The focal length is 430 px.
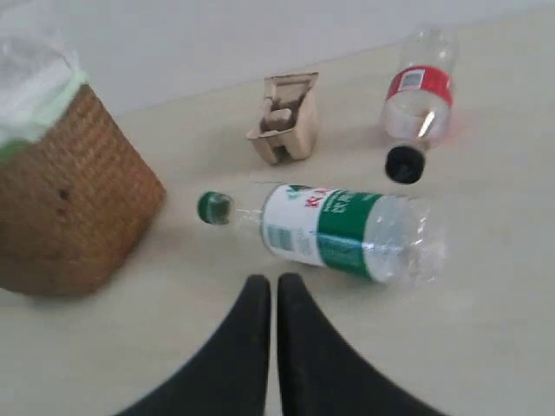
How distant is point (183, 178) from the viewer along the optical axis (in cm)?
56.5

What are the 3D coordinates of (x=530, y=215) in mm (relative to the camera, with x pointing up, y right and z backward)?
(-19, 186, -316)

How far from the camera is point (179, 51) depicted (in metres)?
0.72

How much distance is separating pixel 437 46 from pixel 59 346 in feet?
1.84

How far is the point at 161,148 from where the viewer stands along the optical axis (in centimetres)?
66.0

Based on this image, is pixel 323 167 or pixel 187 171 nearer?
pixel 323 167

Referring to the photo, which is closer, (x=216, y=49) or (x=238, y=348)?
(x=238, y=348)

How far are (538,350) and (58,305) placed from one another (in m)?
0.45

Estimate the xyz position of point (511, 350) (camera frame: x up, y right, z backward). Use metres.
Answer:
(-0.095, 0.138, -0.255)

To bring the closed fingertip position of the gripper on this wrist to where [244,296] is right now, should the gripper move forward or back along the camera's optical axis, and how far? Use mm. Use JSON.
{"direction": "back", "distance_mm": 19}

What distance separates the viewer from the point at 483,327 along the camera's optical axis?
0.27 meters

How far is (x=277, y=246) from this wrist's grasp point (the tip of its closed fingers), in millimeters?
224

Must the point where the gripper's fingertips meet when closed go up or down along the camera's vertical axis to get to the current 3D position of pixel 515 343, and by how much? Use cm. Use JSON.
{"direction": "down", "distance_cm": 5.9}

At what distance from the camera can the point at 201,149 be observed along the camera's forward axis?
1.989 feet

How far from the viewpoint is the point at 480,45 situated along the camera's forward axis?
528 millimetres

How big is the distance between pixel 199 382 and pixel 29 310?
50.4cm

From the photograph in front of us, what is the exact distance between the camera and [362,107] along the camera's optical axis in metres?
0.52

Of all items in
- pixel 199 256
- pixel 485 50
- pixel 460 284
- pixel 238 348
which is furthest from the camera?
pixel 485 50

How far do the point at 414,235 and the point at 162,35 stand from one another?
582mm

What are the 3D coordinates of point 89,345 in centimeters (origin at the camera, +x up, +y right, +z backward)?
(-14.6, -17.5, -40.5)

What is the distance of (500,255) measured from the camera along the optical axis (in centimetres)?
30.1

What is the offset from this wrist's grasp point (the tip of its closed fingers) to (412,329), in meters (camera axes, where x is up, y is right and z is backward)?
(-0.062, 0.092, -0.168)

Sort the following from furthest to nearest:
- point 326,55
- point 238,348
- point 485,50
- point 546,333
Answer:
point 326,55
point 485,50
point 546,333
point 238,348

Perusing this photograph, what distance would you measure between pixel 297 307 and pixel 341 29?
605mm

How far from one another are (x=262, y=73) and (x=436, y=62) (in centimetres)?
28.8

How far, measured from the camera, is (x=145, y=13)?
69.0cm

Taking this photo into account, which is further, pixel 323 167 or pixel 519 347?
pixel 323 167
